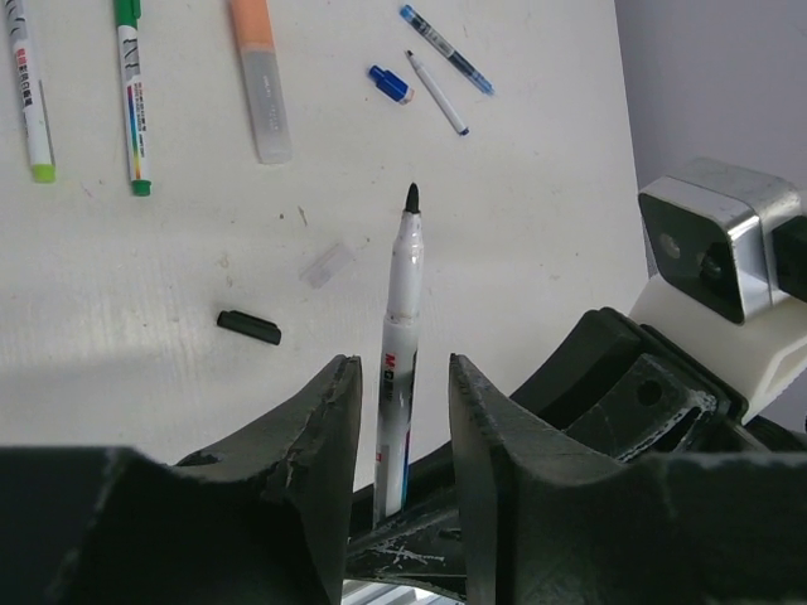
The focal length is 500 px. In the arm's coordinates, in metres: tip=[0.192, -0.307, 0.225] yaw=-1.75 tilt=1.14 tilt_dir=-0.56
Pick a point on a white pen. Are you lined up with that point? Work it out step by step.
White pen: at (401, 320)
Going straight down, the gripper lands at: (200, 366)
Error right in the picture ≈ -0.014 m (as if seen from straight overhead; perspective puts the point's pixel right of the landing spot)
Error up in the picture ≈ 0.012 m
Picture right, in the arm's axes = (cos(yaw), sin(yaw)) = (cos(-1.75), sin(-1.75)) = (-0.178, -0.984)
Picture up, in the arm's axes = (-sin(yaw), cos(yaw)) = (0.984, -0.178)
Move = error right × picture right + error up × picture up = -0.014 × (-0.178, -0.984) + 0.012 × (0.984, -0.178) = (0.014, 0.012) m
New position = tip + move = (0.192, -0.307) + (0.014, 0.012) = (0.206, -0.295) m
Length of the move = √(0.014² + 0.012²) = 0.018 m
Lined up (within 0.02 m)? 0.018 < 0.02, so yes
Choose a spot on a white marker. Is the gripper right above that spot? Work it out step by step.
White marker: at (40, 151)
Going straight down, the gripper lands at: (200, 366)
Error right in the picture ≈ -0.092 m
Error up in the picture ≈ 0.112 m
Picture right, in the arm's axes = (cos(yaw), sin(yaw)) = (cos(-1.75), sin(-1.75)) = (-0.178, -0.984)
Picture up, in the arm's axes = (-sin(yaw), cos(yaw)) = (0.984, -0.178)
Move = error right × picture right + error up × picture up = -0.092 × (-0.178, -0.984) + 0.112 × (0.984, -0.178) = (0.127, 0.071) m
New position = tip + move = (0.192, -0.307) + (0.127, 0.071) = (0.319, -0.236) m
Length of the move = √(0.127² + 0.071²) = 0.145 m
Lined up (within 0.02 m)? 0.145 ≥ 0.02, so no
